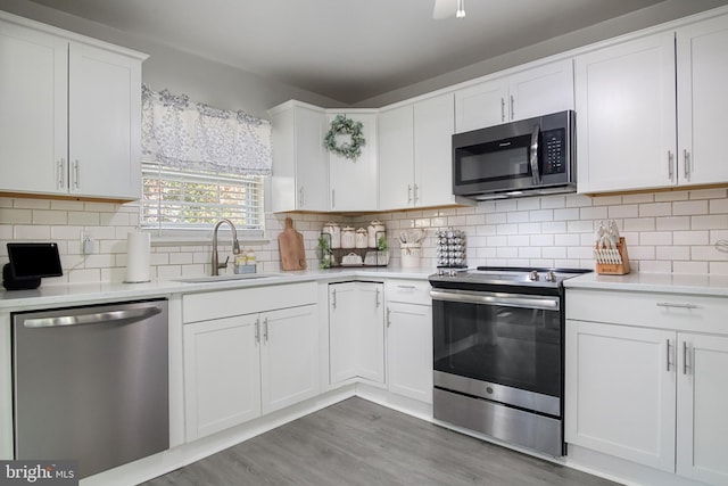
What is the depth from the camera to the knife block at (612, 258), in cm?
236.3
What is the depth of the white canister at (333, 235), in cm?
368.2
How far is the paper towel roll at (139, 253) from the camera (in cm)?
239.6
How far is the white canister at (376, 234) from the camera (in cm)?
366.2
